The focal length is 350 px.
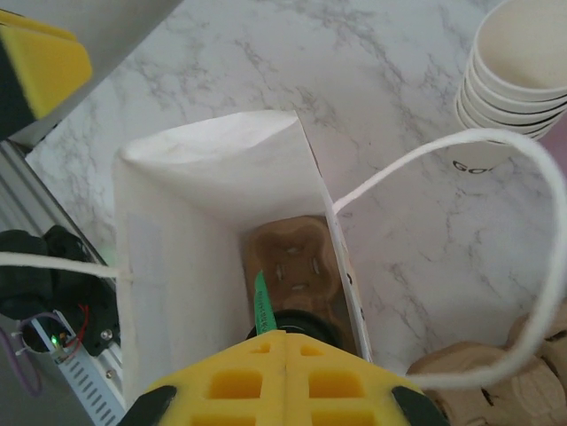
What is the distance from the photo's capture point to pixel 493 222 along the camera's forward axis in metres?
0.40

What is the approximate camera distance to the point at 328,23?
0.52m

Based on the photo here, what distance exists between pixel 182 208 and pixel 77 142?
0.40 metres

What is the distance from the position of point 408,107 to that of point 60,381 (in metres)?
0.59

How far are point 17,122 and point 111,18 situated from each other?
1.851 feet

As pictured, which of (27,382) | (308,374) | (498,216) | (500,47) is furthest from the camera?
(27,382)

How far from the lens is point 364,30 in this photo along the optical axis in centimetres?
50.7

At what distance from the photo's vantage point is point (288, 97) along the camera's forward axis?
0.50 m

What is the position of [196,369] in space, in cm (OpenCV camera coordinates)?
(-1.8, 3.1, 7.0)

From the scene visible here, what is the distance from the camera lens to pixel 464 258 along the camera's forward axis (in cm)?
39.9

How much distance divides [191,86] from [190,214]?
0.33 m

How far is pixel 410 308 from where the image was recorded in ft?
1.30

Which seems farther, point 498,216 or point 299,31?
point 299,31

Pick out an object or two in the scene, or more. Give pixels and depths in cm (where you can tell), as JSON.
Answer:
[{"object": "brown cup tray", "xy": [292, 257], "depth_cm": 43.7}, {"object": "green wrapped straw", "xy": [261, 306]}]

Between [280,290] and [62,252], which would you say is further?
[62,252]

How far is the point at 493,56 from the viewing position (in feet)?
0.87

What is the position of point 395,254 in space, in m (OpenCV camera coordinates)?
(0.134, 0.046, 0.417)

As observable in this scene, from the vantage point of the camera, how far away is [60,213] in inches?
20.97
